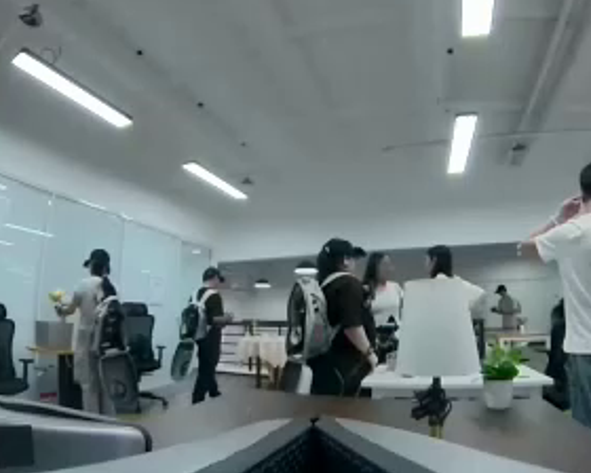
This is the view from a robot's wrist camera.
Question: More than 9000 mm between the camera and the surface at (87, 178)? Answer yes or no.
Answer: No

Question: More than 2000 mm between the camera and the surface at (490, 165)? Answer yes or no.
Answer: Yes

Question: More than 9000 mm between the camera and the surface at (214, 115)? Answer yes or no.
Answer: No

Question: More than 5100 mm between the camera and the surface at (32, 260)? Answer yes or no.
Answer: No

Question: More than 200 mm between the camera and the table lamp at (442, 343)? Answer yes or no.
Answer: Yes

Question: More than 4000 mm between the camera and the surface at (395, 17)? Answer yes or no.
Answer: No

